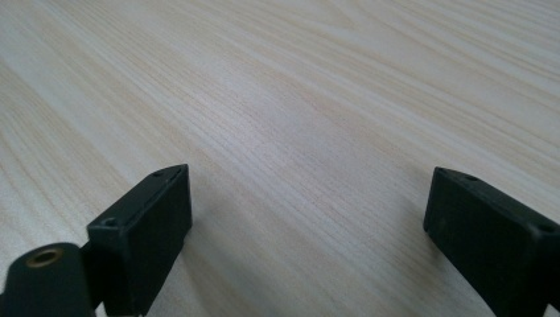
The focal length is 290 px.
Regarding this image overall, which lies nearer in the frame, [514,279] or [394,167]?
[514,279]

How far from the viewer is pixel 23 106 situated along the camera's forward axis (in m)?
0.127

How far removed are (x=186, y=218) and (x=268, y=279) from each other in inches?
1.30

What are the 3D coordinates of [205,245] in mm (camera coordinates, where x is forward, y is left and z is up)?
(98, 25, -30)

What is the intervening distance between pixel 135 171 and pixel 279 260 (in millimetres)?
65

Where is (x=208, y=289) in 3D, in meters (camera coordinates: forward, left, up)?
(0.091, 0.023, -0.042)

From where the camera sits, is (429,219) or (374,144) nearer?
(429,219)

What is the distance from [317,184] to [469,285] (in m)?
0.059

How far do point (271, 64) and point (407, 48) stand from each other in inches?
2.75

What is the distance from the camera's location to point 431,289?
9.1 cm

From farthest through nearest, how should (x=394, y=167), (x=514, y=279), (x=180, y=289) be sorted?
(x=394, y=167)
(x=180, y=289)
(x=514, y=279)

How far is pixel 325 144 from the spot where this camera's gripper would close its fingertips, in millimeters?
16

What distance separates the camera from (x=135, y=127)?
121 mm

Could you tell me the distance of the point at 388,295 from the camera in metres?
0.090

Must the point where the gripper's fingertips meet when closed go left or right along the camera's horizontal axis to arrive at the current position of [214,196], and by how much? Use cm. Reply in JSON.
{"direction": "left", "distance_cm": 3.3}

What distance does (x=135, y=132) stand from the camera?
120 millimetres

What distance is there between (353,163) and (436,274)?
0.047m

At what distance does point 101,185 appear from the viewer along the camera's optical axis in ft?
0.355

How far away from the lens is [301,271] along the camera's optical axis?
94mm

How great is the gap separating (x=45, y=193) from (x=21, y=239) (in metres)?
0.017

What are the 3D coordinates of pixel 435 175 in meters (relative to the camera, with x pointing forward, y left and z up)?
(0.082, -0.045, -0.005)

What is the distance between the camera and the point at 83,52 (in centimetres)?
14.3

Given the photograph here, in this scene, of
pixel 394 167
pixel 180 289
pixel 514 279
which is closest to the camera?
pixel 514 279

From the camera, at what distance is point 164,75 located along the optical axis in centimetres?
13.5

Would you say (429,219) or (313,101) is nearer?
(429,219)

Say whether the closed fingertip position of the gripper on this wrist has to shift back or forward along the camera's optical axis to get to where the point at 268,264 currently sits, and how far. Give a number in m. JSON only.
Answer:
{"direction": "back", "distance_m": 0.018}

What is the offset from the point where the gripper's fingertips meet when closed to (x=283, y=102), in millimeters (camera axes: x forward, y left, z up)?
(15, 7, 31)
